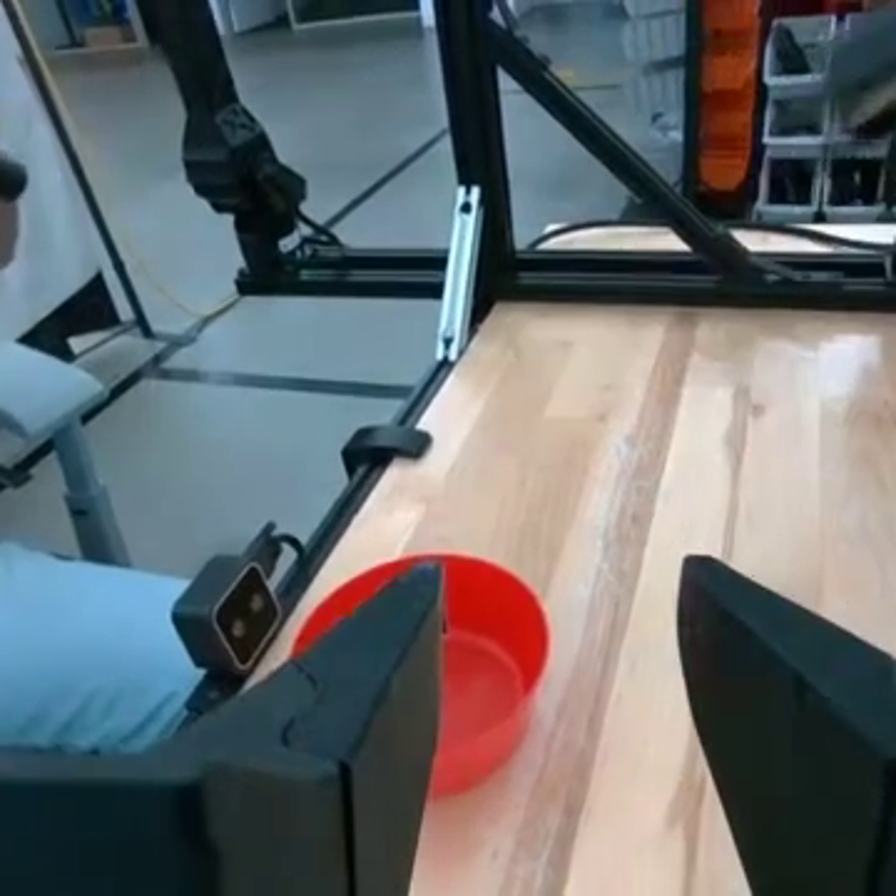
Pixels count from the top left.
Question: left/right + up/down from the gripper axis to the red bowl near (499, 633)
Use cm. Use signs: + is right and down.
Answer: (0.1, 17.1)

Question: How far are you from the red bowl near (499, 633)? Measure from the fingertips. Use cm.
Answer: 30.2

